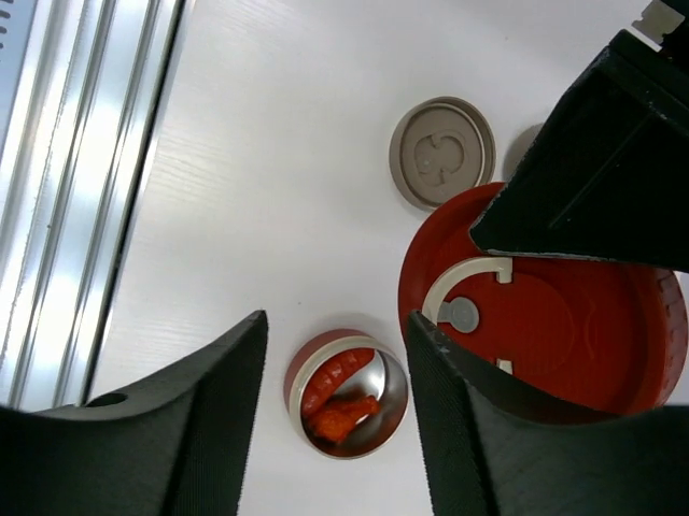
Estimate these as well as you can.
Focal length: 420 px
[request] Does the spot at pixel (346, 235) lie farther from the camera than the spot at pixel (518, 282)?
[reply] Yes.
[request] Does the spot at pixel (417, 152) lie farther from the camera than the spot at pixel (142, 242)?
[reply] Yes.
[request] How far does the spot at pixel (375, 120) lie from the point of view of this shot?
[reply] Roughly 0.411m.
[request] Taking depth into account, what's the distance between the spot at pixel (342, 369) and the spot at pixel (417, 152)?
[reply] Around 0.227m.
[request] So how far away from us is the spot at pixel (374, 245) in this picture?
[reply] 0.427m, roughly.
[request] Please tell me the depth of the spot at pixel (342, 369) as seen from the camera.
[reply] It's 0.392m away.
